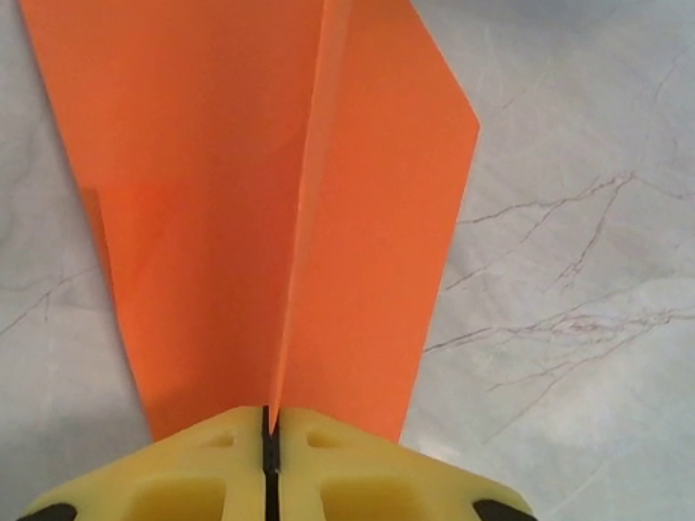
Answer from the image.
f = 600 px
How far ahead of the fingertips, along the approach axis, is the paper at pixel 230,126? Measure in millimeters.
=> Roughly 46 millimeters.
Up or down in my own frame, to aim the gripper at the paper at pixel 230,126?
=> Up.
